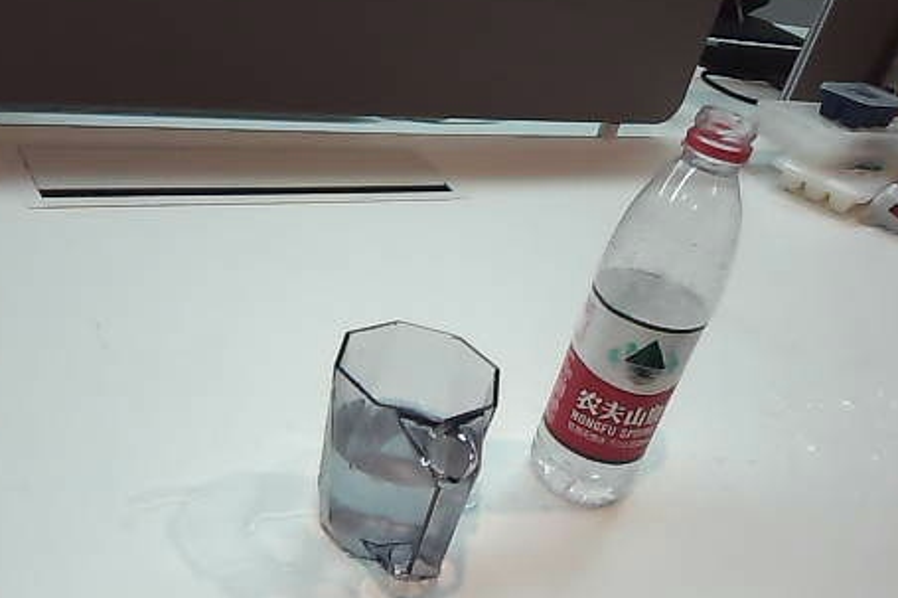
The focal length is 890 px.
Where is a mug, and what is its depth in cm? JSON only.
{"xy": [401, 450], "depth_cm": 40.3}
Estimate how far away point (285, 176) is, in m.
0.825
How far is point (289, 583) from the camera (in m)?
0.437
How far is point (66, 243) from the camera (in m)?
0.645
